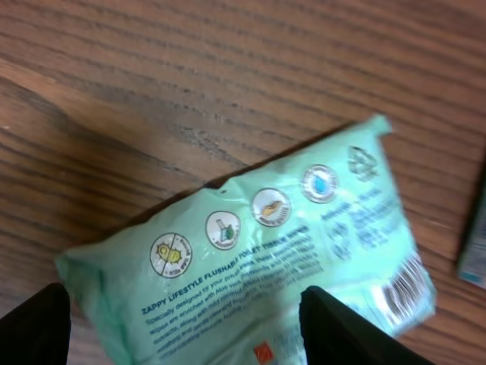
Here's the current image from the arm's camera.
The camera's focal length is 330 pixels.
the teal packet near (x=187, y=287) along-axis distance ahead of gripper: 0.3 inches
